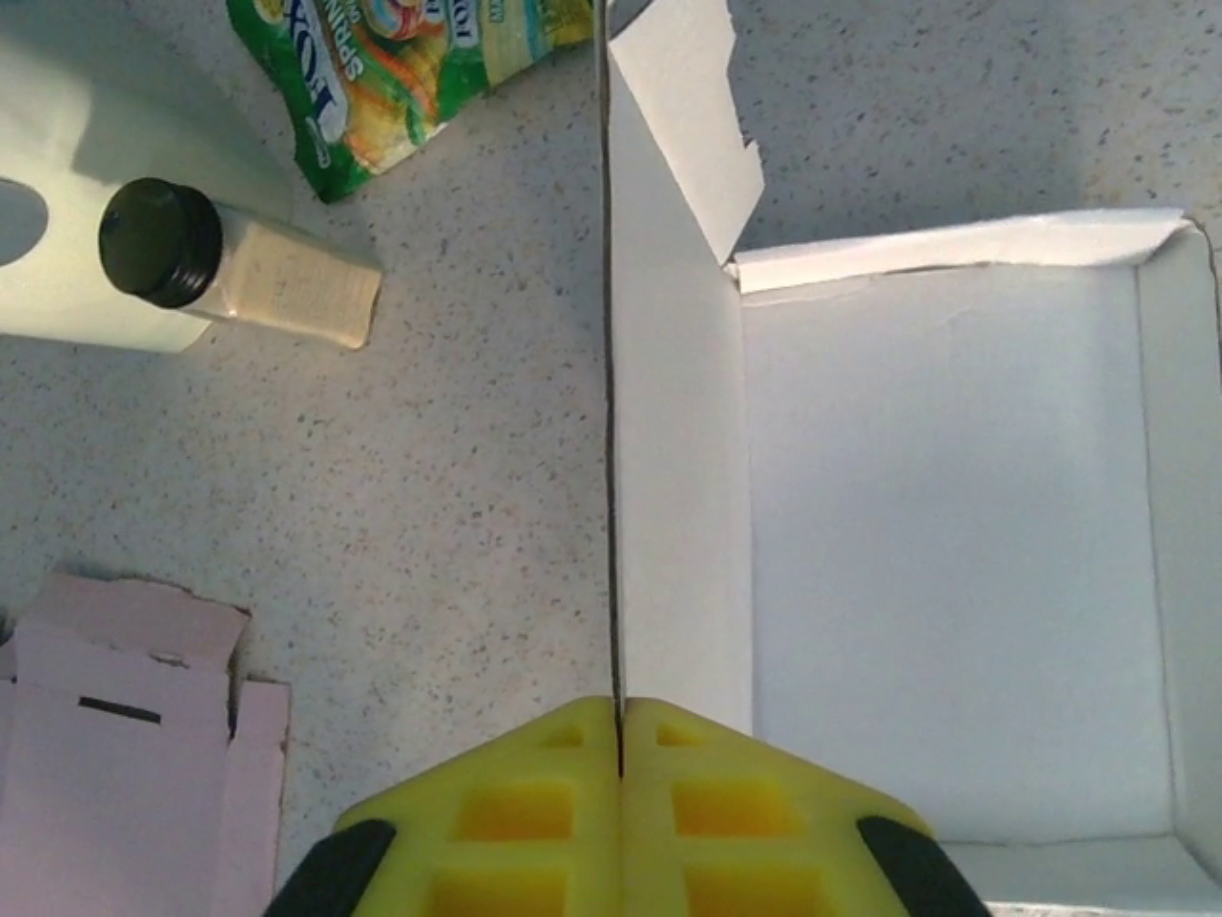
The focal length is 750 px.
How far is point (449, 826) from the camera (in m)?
0.06
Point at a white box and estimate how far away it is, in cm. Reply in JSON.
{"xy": [919, 459], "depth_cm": 26.1}
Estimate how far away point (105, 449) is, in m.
0.40
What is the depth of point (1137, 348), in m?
0.24
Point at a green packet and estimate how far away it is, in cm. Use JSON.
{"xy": [371, 75], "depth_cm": 31.4}
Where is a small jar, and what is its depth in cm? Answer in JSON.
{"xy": [188, 253], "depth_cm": 25.0}
